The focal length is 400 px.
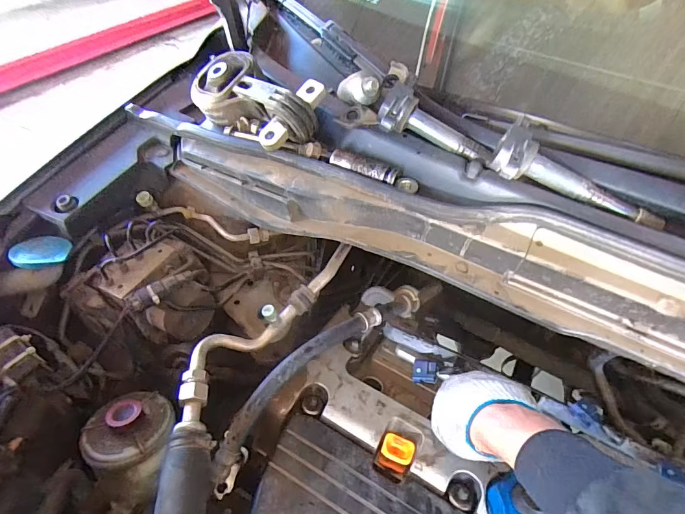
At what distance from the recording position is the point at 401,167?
17.43 inches

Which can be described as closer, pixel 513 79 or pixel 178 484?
pixel 178 484

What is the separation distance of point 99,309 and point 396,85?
16.50 inches

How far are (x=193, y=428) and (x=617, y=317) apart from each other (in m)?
0.431

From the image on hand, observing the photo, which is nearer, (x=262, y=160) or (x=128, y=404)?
(x=128, y=404)

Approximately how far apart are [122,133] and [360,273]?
1.852ft

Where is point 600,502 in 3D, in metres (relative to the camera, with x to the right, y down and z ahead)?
(0.156, 0.148, 0.239)

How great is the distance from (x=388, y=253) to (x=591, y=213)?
0.201 meters

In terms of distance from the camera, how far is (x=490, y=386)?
1.317 feet

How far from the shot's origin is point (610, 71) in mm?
448

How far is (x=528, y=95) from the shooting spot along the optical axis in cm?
46.1

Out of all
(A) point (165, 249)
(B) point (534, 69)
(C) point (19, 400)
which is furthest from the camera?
(A) point (165, 249)

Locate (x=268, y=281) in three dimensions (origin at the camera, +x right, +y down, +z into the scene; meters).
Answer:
(-0.109, 0.036, 0.586)

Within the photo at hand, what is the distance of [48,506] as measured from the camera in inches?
14.35

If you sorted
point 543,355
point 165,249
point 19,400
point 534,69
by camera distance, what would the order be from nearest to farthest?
point 19,400 → point 534,69 → point 165,249 → point 543,355

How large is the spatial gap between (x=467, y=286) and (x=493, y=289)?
0.091ft

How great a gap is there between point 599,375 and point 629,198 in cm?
27.8

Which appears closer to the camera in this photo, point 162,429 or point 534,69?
point 162,429

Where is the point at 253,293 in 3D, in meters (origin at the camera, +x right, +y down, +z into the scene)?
(-0.128, 0.052, 0.573)

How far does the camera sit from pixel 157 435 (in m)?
0.410

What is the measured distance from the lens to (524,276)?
0.421 meters

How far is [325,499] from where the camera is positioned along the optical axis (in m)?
0.405

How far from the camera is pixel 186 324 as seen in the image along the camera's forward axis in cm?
49.7
